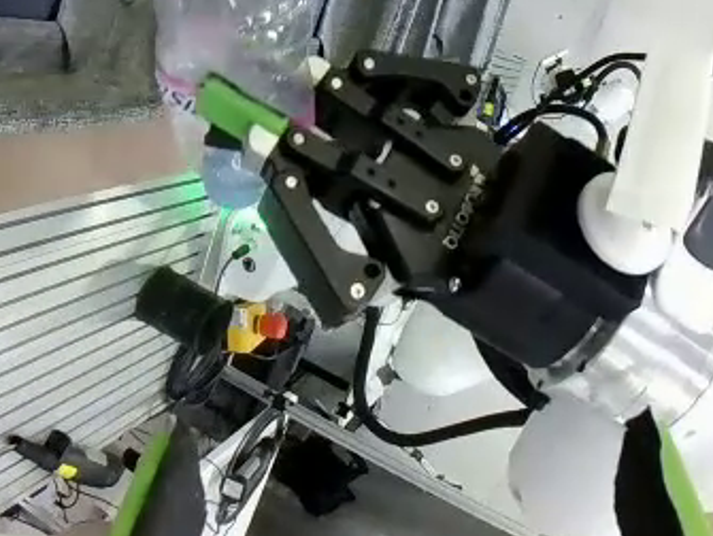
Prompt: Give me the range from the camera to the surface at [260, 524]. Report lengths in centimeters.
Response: 373.4 centimeters

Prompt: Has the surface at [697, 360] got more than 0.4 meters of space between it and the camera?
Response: no

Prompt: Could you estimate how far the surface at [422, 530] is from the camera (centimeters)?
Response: 406.3 centimeters

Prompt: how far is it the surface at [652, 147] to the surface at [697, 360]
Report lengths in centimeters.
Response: 11.4 centimeters

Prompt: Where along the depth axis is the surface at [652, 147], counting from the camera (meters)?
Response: 0.221 meters

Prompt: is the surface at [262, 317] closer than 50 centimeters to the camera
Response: no

